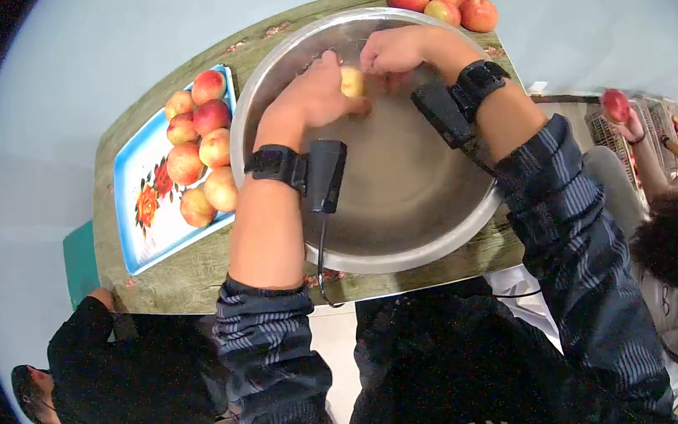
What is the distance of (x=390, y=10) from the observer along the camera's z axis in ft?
0.858

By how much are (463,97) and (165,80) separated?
703 millimetres

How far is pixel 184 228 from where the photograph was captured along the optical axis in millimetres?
436

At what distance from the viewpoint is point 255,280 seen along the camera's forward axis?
22.1cm

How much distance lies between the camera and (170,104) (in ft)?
1.343

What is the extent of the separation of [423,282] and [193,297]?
0.416 metres

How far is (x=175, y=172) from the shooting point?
0.378 metres

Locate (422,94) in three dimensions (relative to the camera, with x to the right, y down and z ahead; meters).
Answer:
(0.083, -0.122, 0.236)

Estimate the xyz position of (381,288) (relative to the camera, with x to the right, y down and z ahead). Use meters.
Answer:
(0.059, 0.109, 0.352)

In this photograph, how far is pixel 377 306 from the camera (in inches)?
18.39

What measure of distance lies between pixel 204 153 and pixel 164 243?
0.760 ft

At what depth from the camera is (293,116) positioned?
25.9 cm

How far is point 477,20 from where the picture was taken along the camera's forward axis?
1.032 feet

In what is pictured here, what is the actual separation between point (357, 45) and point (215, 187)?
292 mm

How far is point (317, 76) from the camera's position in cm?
28.9

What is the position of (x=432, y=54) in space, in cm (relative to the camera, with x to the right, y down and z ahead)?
(9.6, -17.2, 22.8)
